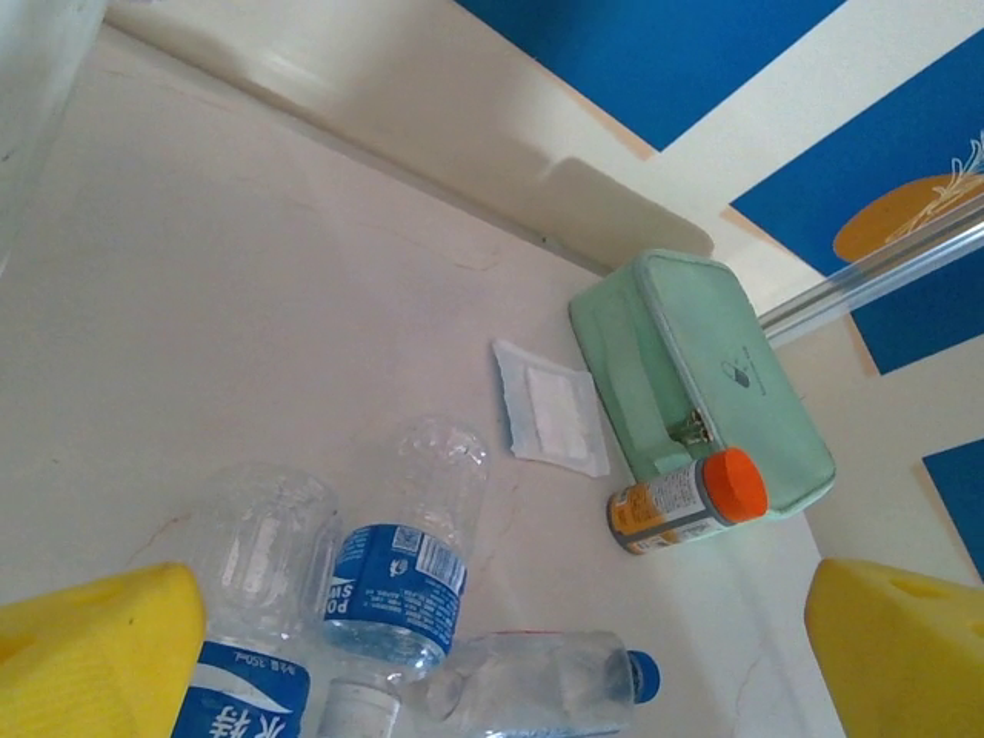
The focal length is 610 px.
Query: Horizontal direction for moving the white packet to the orange-capped jar? (left/right)
Result: Right.
Query: Up or down: where is the orange-capped jar in the image relative to the mint-green case at (674, 345)?
Result: Down.
Query: Is the orange-capped jar wider than 3 in across? (yes/no)
Result: No.
